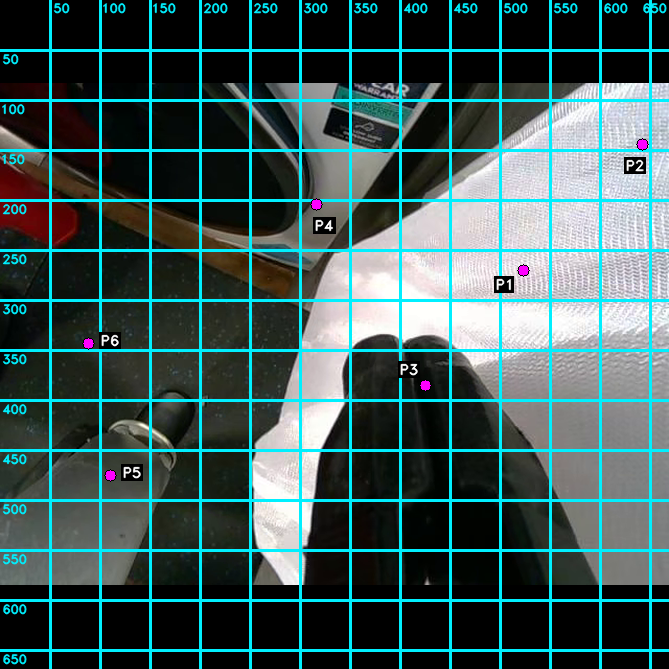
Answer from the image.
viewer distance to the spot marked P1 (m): 0.135
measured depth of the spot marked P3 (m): 0.071
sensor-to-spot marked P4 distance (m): 0.412
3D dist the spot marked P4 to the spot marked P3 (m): 0.367
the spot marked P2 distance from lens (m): 0.113
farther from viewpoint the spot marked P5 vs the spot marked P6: spot marked P6
